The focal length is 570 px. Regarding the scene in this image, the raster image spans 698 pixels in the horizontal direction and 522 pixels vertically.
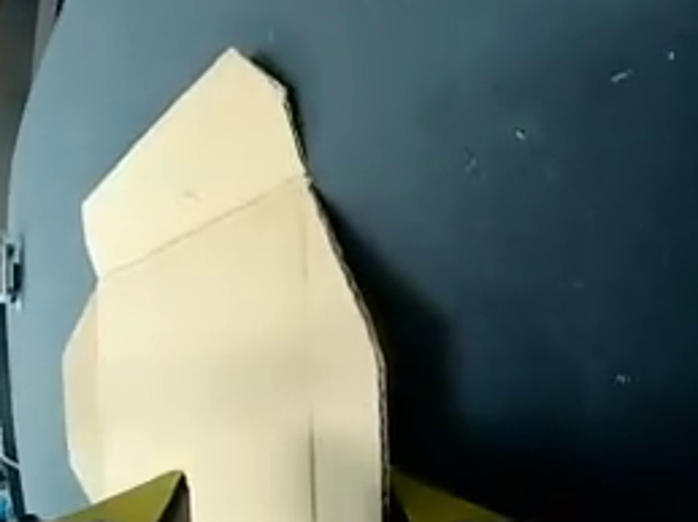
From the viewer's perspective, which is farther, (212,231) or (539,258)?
(212,231)

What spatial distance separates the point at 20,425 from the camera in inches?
24.84

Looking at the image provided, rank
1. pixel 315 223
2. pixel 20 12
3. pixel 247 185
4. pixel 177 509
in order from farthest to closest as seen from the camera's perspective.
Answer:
pixel 20 12 > pixel 247 185 > pixel 315 223 > pixel 177 509

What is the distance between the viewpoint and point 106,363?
0.252m

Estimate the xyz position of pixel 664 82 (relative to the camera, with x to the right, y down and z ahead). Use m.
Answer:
(0.044, -0.024, 0.067)

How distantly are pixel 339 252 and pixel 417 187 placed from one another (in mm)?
23

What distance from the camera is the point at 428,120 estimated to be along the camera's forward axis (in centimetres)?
10.2

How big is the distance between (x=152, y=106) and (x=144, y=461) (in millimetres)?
145

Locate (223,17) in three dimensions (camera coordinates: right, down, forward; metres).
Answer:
(-0.039, -0.080, 0.171)

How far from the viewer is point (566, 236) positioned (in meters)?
0.080

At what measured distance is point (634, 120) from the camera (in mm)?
71

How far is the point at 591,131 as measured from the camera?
77 mm

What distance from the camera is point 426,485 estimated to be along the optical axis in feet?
0.312

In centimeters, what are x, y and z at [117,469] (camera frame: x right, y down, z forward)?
(-10.5, 9.6, 23.5)

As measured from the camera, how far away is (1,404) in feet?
3.966

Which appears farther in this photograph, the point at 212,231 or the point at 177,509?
the point at 212,231

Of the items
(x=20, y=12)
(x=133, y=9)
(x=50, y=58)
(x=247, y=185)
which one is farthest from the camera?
(x=20, y=12)

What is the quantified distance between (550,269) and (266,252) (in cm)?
7.8

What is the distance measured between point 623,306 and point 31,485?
0.703 m

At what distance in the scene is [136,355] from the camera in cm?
21.7

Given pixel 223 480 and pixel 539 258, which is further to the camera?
pixel 223 480

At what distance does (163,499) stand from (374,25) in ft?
0.337

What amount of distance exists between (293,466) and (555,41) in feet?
0.337
